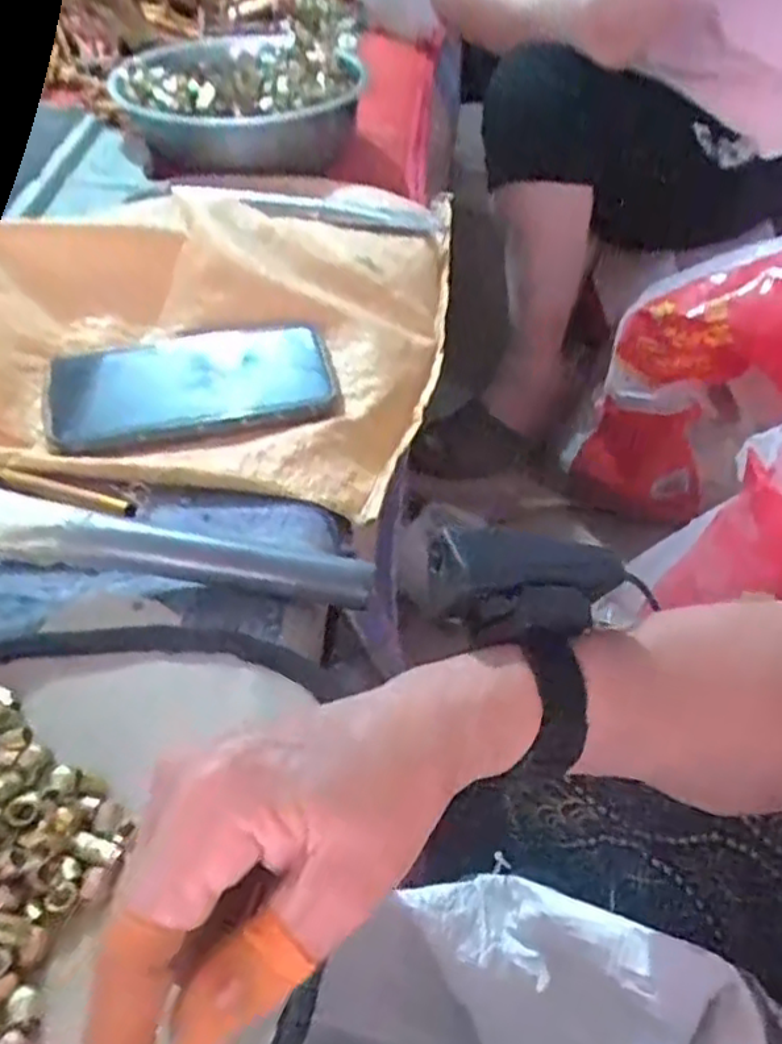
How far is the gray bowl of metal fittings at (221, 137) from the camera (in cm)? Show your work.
Edge pixels: (107, 80), (365, 88)
Actual size ~ 22.6 cm
Size in the image = sqrt((365 - 107)**2 + (88 - 80)**2) = 258 px
Focal length ~ 790 px
Distance from the camera = focal length * actual size / size in the image = 790 * 22.6 / 258 = 69.2 cm
